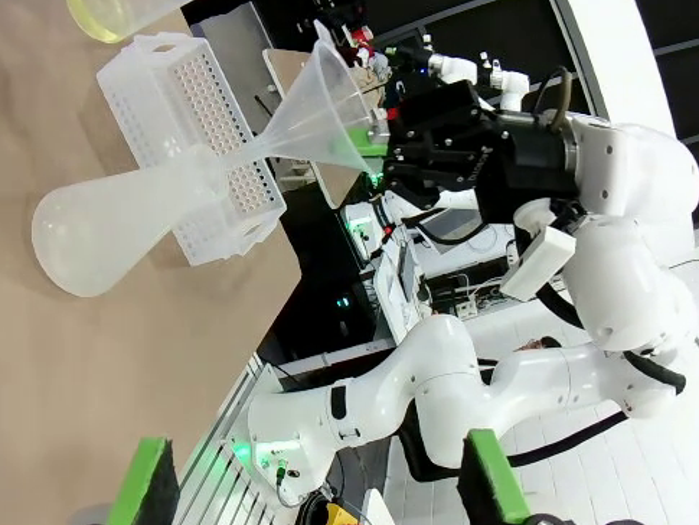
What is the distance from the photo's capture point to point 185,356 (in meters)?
0.545

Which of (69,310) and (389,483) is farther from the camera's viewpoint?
(389,483)

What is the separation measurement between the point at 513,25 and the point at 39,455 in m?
4.571

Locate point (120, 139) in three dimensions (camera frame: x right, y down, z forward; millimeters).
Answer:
(-264, -148, 559)

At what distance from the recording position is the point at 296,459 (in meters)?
0.821

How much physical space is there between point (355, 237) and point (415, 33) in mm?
3054

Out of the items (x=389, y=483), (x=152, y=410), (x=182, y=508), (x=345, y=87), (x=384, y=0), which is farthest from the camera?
(x=384, y=0)

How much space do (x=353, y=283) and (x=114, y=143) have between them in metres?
2.323

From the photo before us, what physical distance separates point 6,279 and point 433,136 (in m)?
0.346

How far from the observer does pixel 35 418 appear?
1.089 ft

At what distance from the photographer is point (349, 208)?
1.908 metres

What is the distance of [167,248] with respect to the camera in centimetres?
58.5

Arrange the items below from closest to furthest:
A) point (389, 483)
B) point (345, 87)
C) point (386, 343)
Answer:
point (345, 87) < point (386, 343) < point (389, 483)

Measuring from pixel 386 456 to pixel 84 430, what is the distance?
3.407m

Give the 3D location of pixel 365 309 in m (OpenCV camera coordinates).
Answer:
(0.090, 0.262, 2.926)

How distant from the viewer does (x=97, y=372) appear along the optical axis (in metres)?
0.413

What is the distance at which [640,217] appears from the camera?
0.433 metres

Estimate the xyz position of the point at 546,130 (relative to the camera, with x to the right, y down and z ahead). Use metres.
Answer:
(0.154, -0.104, 0.380)

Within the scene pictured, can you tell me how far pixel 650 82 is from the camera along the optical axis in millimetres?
3655

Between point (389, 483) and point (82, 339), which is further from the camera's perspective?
point (389, 483)

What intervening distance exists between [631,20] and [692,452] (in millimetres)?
3223

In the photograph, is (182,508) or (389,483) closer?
(182,508)

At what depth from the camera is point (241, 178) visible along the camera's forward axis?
768mm
